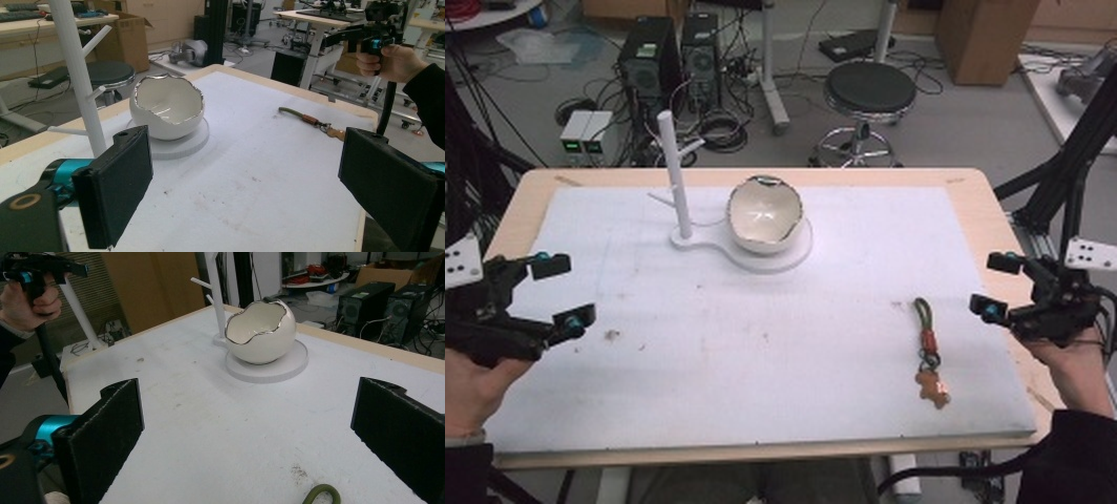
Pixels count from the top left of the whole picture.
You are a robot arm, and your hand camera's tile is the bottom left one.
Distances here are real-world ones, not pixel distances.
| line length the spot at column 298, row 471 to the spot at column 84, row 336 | 286.9 cm |
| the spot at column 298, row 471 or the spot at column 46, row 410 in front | the spot at column 298, row 471 |
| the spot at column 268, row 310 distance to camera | 44.8 cm |
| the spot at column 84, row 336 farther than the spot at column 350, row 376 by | 217.0 cm |
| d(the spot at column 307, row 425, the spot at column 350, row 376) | 13.7 cm |
